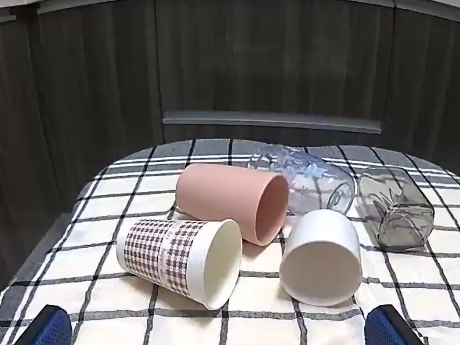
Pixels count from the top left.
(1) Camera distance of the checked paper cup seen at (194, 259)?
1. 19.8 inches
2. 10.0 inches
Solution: 2
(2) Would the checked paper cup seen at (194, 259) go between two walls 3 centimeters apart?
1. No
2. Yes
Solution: 1
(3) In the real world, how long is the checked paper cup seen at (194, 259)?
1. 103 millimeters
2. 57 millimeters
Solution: 1
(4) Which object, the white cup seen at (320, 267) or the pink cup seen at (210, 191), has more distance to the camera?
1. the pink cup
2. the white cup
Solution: 1
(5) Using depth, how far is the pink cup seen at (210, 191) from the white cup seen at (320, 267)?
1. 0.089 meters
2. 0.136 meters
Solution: 2
